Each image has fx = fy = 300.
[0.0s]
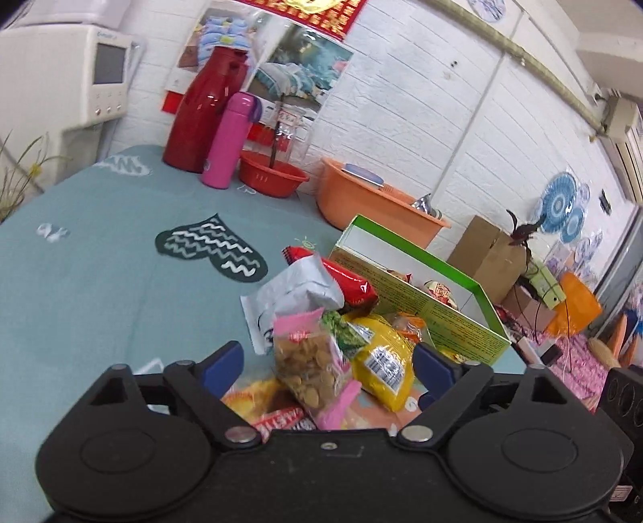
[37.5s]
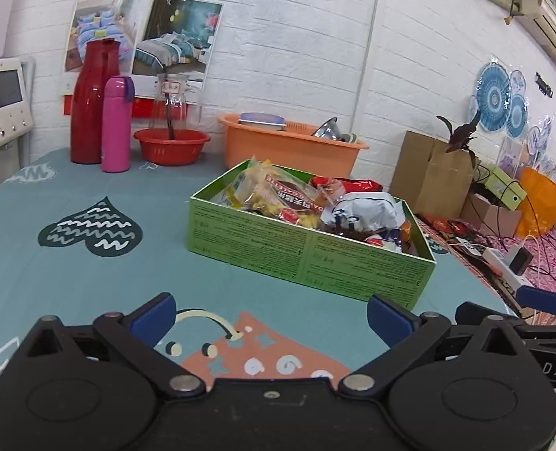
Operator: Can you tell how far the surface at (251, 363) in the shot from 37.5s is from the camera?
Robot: Around 8.4 inches.
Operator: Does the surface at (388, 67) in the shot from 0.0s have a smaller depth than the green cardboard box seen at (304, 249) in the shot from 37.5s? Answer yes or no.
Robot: No.
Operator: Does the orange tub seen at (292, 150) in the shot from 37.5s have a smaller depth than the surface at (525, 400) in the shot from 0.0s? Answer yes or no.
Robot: No.
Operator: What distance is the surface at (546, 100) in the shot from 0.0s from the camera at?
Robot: Around 30.1 inches.
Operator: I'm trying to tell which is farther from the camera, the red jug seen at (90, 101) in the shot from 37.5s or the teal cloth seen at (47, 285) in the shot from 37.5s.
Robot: The red jug.
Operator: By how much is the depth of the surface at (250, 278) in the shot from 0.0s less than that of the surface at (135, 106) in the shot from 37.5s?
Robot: 11.5 inches.
